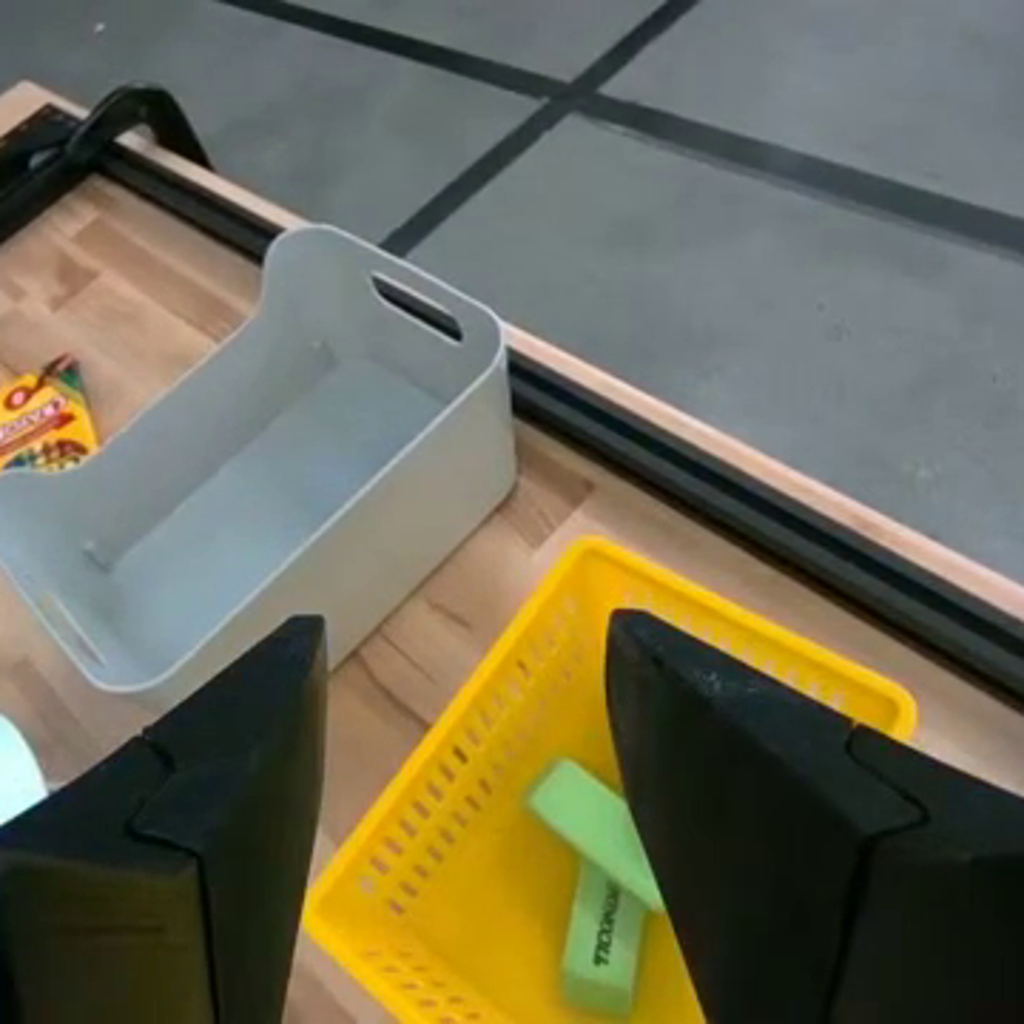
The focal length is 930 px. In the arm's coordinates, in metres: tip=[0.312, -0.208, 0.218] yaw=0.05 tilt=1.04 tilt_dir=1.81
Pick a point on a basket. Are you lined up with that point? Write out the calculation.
Basket: at (459, 792)
Going straight down, the gripper lands at: (656, 993)
Gap right in the picture ≈ -0.050 m
Gap up in the picture ≈ 0.058 m
Picture right, in the arm's axes = (cos(yaw), sin(yaw)) = (cos(0.05), sin(0.05)) = (0.999, 0.050)
Picture up, in the arm's axes = (-sin(yaw), cos(yaw)) = (-0.050, 0.999)
Move = gap right × picture right + gap up × picture up = -0.050 × (0.999, 0.050) + 0.058 × (-0.050, 0.999) = (-0.053, 0.055) m
Goal = tip + move = (0.312, -0.208) + (-0.053, 0.055) = (0.259, -0.153) m
Length of the move = √((-0.053)² + 0.055²) = 0.076 m
Lined up (within 0.02 m)? 0.076 ≥ 0.02, so no
